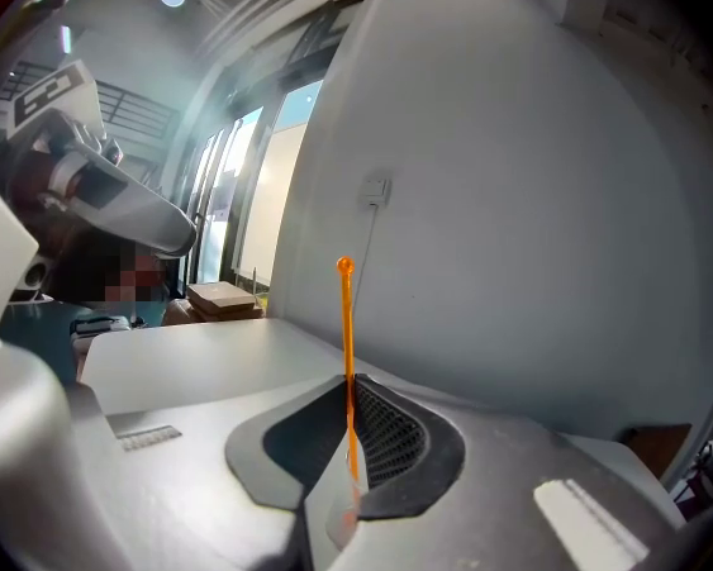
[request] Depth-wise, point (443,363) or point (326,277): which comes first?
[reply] Point (443,363).
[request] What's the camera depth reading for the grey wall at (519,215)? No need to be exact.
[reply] Approximately 392 mm.
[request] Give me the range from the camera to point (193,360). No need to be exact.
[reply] Approximately 322 mm.
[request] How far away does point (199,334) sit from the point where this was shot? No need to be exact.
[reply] Approximately 423 mm.
